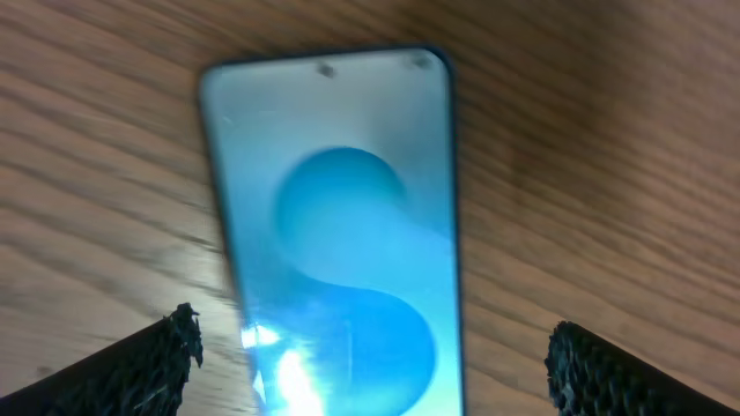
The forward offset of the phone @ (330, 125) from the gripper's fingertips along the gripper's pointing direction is 4 centimeters.
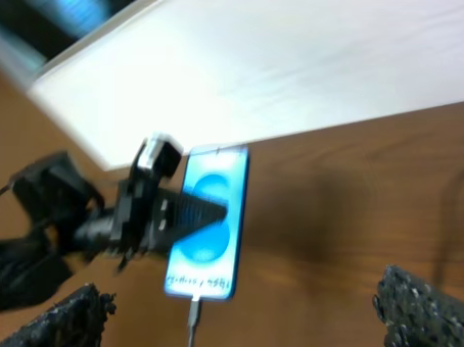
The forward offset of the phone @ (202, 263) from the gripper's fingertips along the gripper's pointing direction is 19 centimeters.
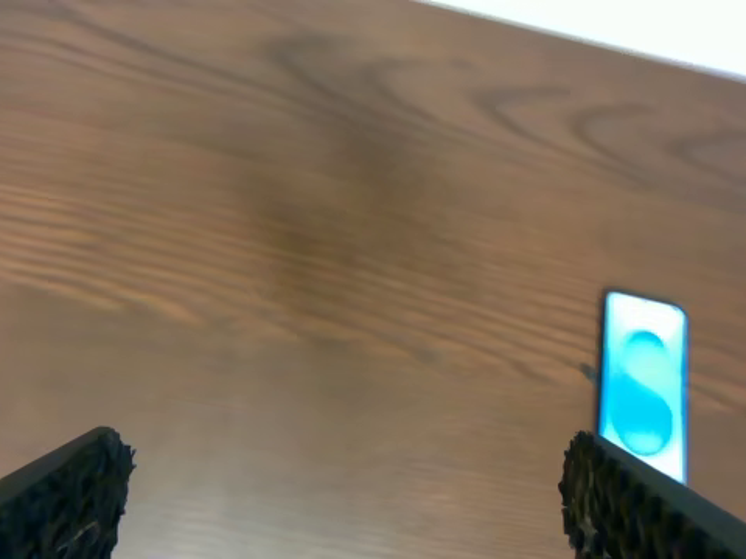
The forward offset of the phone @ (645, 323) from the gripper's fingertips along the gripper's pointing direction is 29 centimeters.
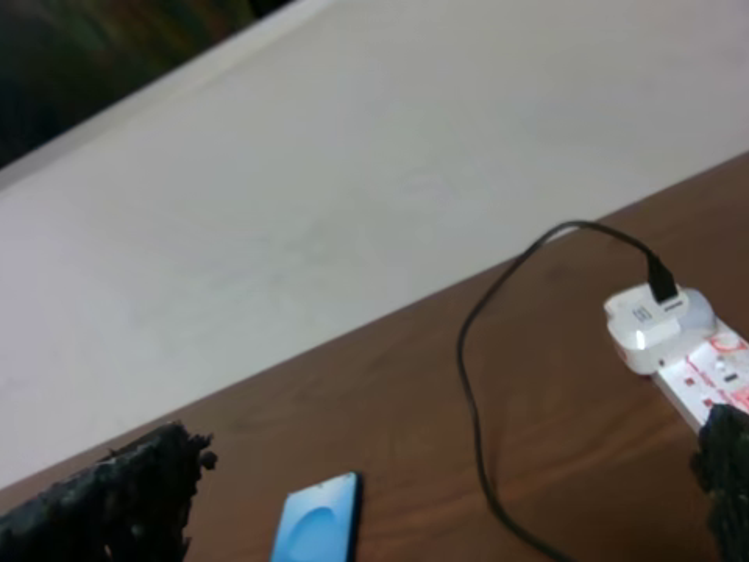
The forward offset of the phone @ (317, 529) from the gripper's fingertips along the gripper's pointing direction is 21 centimeters.
